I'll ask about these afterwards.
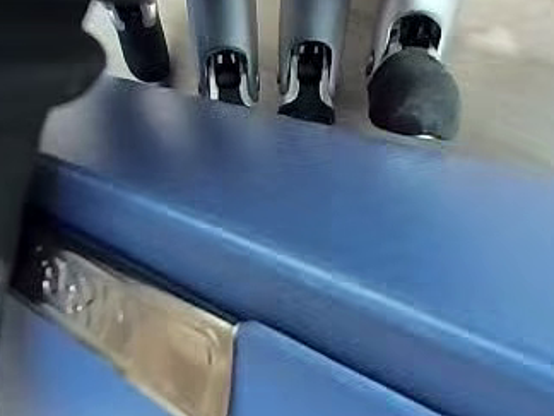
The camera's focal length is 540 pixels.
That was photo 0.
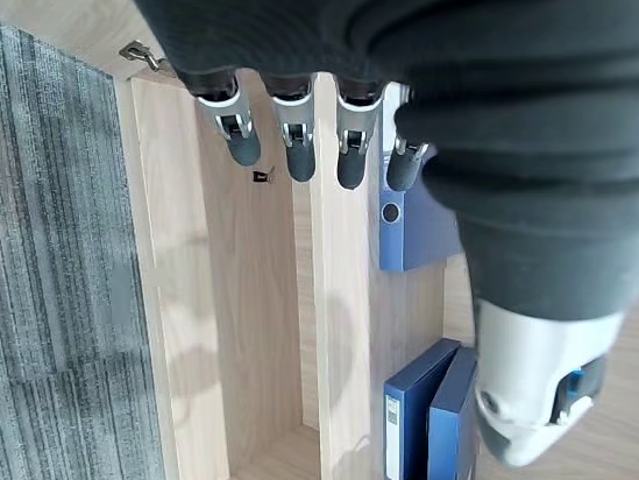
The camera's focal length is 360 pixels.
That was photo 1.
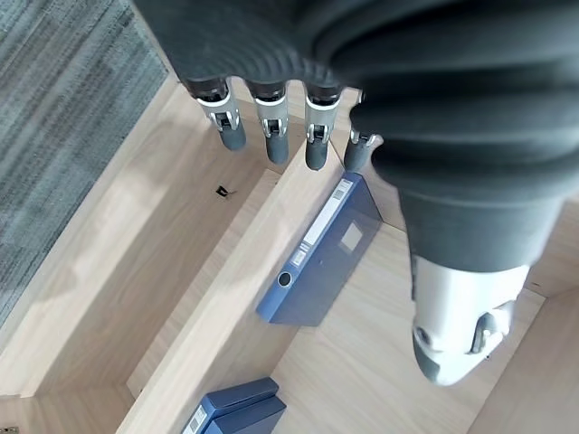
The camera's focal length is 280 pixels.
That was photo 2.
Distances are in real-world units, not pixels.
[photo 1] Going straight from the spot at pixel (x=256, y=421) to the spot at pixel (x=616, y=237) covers 0.865 metres.
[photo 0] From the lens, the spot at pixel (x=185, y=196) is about 0.071 metres away.
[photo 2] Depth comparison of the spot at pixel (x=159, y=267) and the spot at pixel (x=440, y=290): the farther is the spot at pixel (x=159, y=267).
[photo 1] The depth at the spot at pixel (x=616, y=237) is 0.055 metres.
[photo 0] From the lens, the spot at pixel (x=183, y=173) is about 0.078 metres away.
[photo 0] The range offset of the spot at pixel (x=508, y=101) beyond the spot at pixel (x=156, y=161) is 0.083 metres.
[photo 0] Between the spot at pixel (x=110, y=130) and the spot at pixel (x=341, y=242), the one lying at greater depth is the spot at pixel (x=110, y=130).
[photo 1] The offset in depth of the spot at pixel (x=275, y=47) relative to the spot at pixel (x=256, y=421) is -0.722 metres.
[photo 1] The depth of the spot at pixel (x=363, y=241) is 0.449 metres.
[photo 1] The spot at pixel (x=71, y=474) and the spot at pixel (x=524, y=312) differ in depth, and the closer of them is the spot at pixel (x=524, y=312).
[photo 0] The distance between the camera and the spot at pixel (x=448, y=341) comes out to 0.056 metres.
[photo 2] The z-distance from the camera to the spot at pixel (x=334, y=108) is 0.139 metres.
